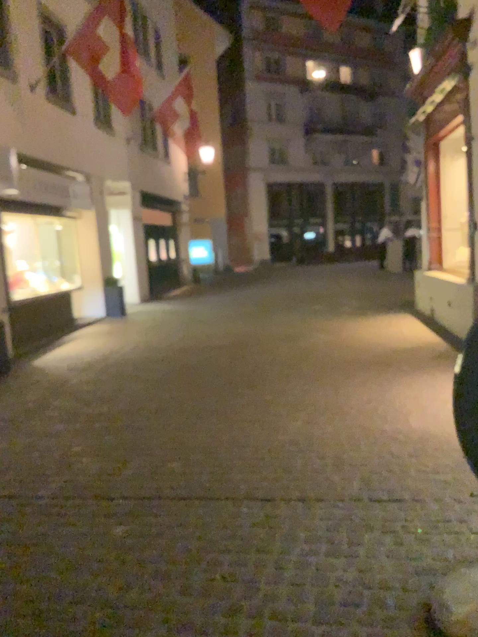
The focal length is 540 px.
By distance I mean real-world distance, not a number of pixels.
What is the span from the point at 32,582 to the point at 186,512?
2.81ft

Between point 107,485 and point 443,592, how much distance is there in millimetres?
2206

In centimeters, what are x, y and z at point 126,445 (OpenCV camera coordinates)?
(-87, 105, 424)

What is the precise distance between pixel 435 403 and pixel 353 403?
2.15 feet

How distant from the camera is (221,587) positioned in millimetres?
2379

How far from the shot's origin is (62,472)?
3.86m

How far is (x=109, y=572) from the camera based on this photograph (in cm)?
260

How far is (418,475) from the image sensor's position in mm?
3158

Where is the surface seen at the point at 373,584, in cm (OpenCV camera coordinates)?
(57, 115, 227)

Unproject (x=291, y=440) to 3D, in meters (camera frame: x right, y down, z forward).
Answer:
(0.39, 0.94, 3.95)

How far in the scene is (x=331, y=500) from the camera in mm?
3010

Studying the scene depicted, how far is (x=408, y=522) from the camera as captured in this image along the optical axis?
8.80ft

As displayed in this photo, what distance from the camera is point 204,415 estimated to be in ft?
15.6

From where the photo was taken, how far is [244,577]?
242cm

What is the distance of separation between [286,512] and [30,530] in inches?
58.1

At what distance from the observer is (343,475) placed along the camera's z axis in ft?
10.8
